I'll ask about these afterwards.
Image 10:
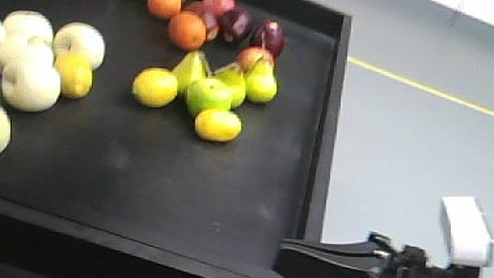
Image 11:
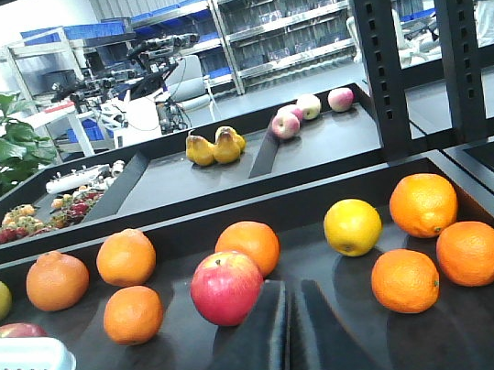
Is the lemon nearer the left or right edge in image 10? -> left
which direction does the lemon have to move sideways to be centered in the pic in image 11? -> left
